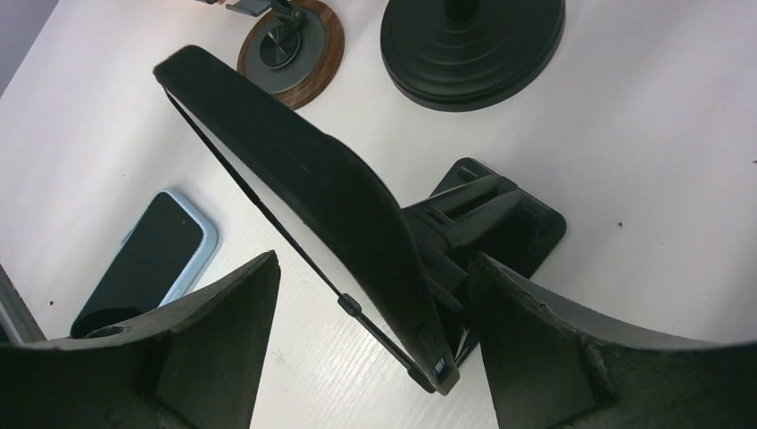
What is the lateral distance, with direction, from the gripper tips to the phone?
From here, 0.156 m left.
